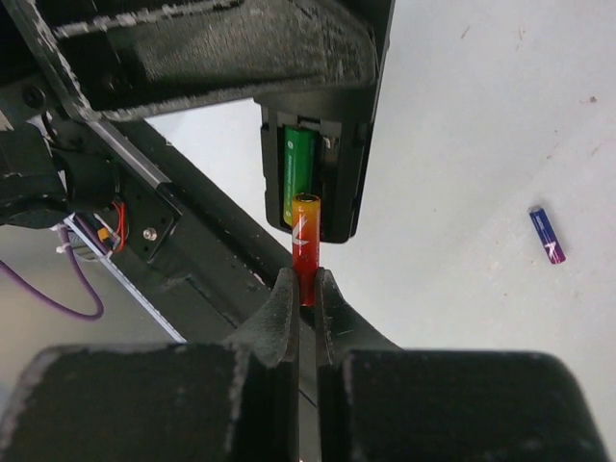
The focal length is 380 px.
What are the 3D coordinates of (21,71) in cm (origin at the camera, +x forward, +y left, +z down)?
(10.1, 7.9, -4.4)

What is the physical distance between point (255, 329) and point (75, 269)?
45.1cm

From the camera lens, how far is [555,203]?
0.931 feet

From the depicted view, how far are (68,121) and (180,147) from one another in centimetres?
14.8

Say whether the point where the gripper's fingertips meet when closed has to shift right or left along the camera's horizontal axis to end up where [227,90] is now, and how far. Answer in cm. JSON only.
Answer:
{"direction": "left", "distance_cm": 2.2}

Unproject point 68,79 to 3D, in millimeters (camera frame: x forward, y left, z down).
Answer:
(100, 66, -42)

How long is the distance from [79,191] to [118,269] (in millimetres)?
111

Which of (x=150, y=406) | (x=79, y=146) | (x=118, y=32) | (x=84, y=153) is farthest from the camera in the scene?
(x=79, y=146)

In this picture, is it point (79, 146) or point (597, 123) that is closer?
point (597, 123)

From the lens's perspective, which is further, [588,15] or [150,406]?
[588,15]

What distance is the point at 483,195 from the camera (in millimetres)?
300

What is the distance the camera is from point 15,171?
11.64 inches

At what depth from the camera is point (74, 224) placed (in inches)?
17.56

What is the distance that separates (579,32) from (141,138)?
406 mm

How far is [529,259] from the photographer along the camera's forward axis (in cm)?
29.4

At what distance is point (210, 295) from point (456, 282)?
244 mm

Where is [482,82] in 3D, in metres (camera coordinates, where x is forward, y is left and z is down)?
(0.290, -0.132, -0.117)

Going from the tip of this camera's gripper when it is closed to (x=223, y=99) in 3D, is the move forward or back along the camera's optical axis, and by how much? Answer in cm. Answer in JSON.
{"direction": "back", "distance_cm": 4.4}

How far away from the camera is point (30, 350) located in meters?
0.510

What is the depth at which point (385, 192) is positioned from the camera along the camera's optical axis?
12.86 inches

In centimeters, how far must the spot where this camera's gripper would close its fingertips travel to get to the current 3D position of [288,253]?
22.2

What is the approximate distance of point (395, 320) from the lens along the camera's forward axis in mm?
338

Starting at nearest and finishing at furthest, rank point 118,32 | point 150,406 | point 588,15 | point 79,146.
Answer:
1. point 150,406
2. point 118,32
3. point 588,15
4. point 79,146

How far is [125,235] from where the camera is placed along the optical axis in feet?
1.358

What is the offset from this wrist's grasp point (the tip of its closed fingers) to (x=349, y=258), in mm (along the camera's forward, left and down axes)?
(196, -36, 6)

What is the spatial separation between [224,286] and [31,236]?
294mm

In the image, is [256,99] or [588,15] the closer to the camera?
[256,99]
